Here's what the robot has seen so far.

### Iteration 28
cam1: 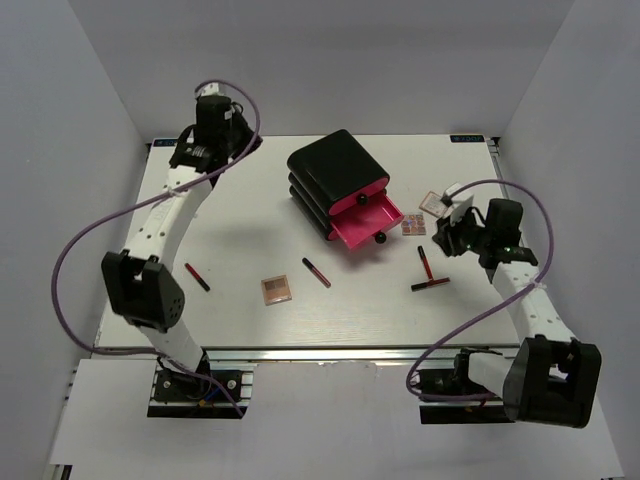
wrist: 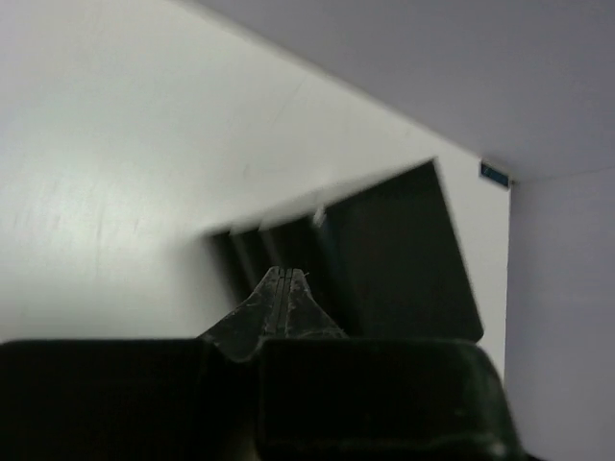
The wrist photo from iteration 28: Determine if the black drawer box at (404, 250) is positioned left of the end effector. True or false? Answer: False

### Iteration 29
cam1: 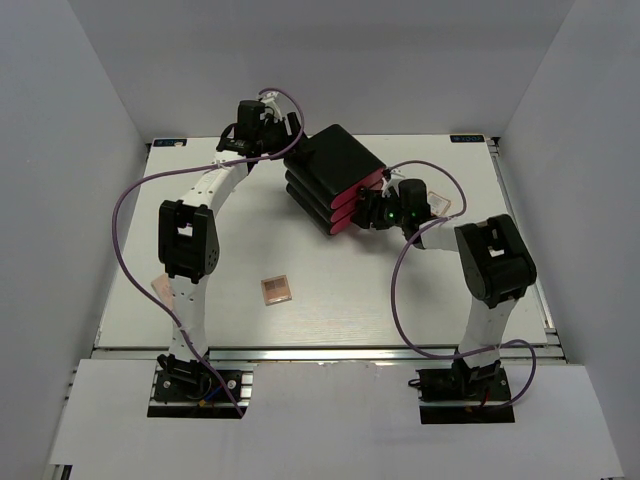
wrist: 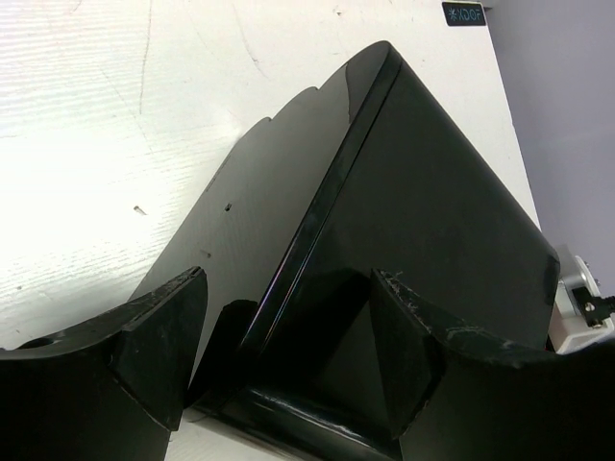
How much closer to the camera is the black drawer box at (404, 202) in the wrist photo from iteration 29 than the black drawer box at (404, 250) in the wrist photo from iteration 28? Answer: 0.165 m
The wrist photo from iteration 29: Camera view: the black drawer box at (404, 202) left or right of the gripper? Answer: Right
